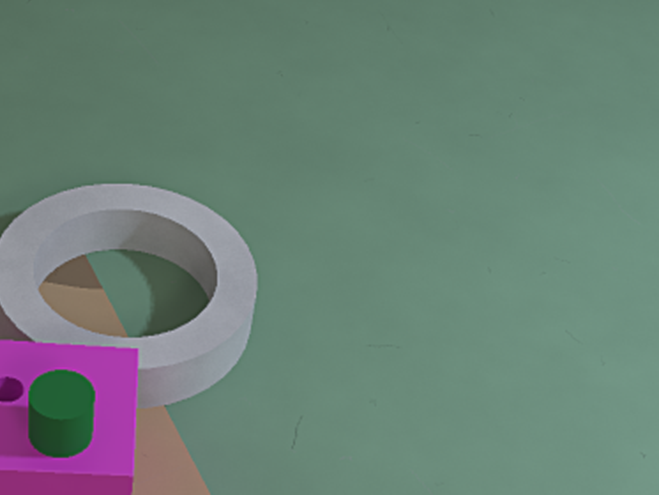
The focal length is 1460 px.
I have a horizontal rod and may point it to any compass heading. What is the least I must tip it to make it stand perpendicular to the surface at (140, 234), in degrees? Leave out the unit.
0
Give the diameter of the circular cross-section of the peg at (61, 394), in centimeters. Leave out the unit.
2.3
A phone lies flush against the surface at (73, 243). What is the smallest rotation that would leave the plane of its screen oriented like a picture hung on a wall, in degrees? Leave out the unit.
0
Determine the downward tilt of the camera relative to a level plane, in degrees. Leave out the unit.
42
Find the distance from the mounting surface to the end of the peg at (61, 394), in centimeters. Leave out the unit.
2.1
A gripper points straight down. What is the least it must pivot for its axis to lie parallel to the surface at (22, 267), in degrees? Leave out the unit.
90
